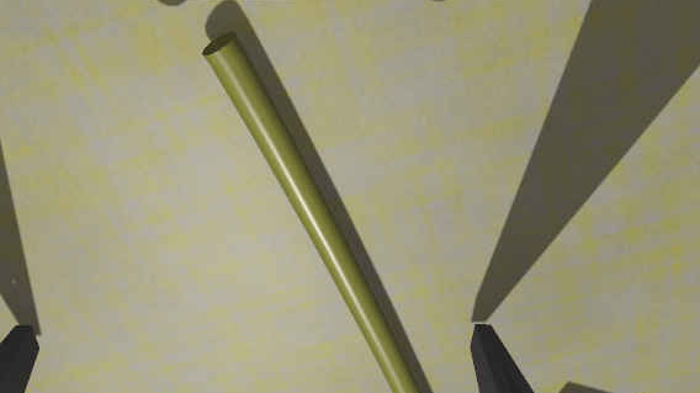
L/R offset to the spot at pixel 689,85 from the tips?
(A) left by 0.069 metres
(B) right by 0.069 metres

(B) right by 0.069 metres

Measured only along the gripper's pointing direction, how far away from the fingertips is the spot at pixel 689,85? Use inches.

0.2 inches

